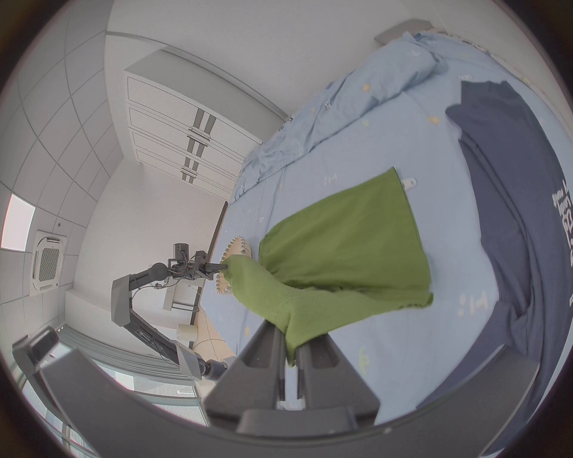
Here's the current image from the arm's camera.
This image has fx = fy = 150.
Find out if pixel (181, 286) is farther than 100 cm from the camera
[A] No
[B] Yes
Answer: B
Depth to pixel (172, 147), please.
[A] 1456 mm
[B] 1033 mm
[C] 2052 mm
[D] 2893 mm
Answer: A
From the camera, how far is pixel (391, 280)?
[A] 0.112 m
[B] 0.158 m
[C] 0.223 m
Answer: C
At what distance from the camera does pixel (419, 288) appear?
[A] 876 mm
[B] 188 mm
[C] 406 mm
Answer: B
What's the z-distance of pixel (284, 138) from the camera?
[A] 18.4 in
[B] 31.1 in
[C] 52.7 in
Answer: B
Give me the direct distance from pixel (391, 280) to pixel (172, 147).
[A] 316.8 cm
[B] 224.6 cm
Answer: B
